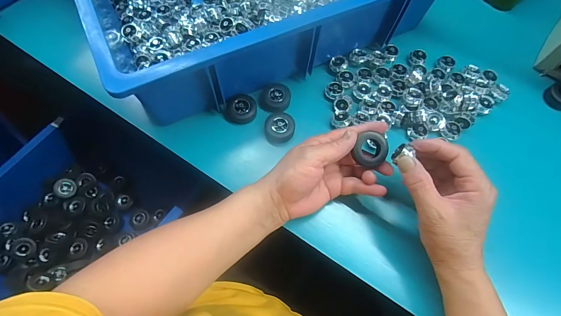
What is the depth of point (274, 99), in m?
0.391
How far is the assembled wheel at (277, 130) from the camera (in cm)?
38.6
